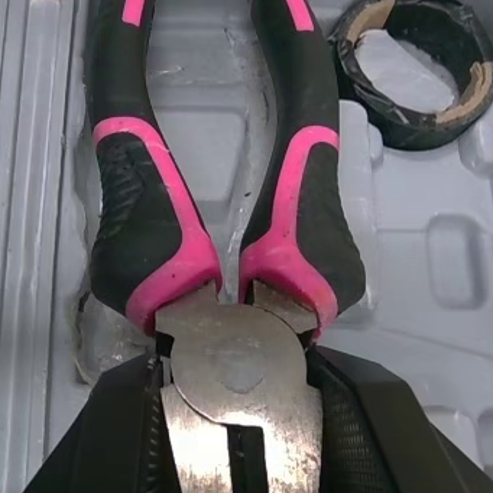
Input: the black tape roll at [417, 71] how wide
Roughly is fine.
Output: 44 mm.
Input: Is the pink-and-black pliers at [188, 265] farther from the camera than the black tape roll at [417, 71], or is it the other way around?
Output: The black tape roll.
